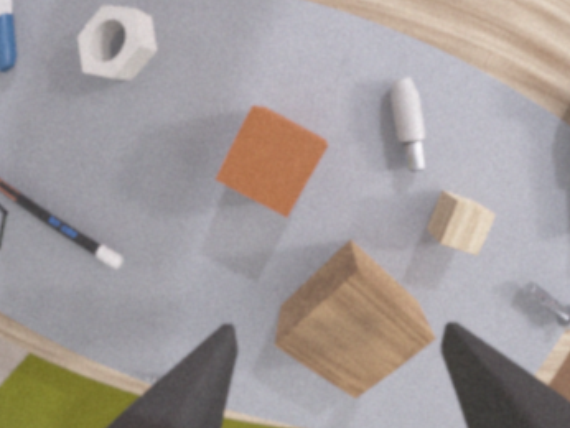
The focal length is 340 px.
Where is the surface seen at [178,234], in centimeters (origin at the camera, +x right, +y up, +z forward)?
(-5.4, -1.0, 16.7)

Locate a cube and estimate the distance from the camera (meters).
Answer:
(270, 160), 0.121 meters

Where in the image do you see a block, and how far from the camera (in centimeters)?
(351,323), 13.5 centimeters

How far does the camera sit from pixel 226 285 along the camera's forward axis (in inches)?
6.80

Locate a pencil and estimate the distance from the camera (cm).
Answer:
(48, 216), 16.5 cm

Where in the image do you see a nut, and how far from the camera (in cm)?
(104, 35), 13.3 cm

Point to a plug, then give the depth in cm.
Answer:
(409, 122), 13.0 cm

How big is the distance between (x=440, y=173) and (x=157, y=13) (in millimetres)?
154

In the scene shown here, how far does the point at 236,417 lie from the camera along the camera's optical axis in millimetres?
206

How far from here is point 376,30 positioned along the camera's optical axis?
0.131 metres

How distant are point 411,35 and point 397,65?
0.054ft

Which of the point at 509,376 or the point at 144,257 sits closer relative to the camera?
the point at 509,376

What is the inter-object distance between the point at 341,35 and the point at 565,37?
0.122 meters

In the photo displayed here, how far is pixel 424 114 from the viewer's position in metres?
0.139

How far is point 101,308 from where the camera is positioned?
187 mm

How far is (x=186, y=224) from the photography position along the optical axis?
165mm

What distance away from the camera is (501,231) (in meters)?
0.151

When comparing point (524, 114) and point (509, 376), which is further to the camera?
point (524, 114)

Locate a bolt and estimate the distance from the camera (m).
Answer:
[565, 313], 0.149 m

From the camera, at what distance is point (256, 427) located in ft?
1.744

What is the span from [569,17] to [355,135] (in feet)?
0.463

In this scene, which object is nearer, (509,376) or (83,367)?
(509,376)

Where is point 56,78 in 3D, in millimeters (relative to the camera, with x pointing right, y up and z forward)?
(-125, 75, 148)
